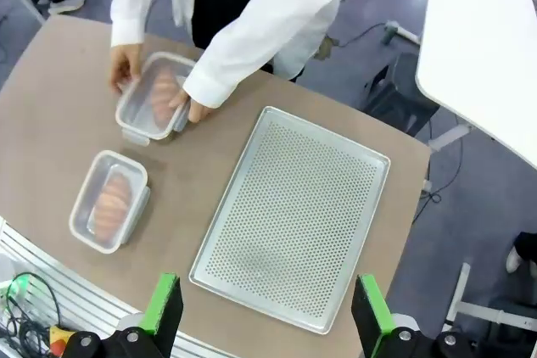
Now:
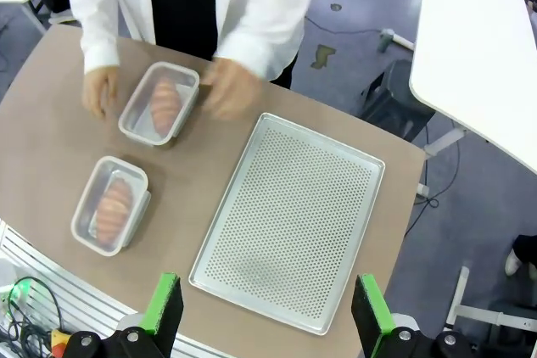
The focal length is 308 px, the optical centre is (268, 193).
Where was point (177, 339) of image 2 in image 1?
[177, 337]
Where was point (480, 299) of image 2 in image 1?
[481, 296]
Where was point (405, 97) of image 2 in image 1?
[409, 90]
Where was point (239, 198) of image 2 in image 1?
[241, 194]
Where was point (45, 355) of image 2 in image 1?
[44, 351]
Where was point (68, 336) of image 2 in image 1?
[67, 333]
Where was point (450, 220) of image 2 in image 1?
[452, 216]
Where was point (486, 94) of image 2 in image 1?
[493, 91]
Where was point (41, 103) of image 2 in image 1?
[38, 96]
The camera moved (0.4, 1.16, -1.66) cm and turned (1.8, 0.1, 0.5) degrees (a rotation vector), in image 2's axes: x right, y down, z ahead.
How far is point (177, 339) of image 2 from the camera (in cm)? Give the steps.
Match in image 1: (177, 337)
Lens distortion: too large to triangulate
Depth ≈ 70.6 cm
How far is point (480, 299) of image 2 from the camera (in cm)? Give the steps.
Match in image 1: (481, 296)
Lens distortion: too large to triangulate
Depth ≈ 148.3 cm
